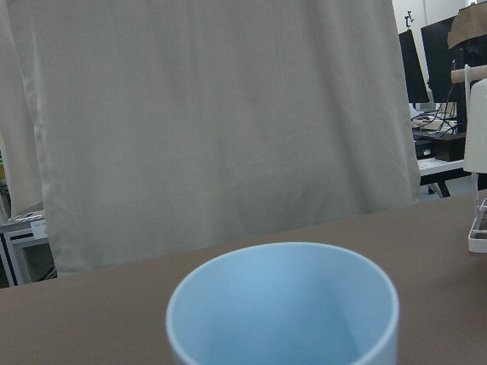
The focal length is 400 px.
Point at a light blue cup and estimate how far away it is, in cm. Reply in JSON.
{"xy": [276, 303], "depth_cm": 17.4}
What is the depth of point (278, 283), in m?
0.17
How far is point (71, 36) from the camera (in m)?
1.03
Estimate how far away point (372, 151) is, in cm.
110.7
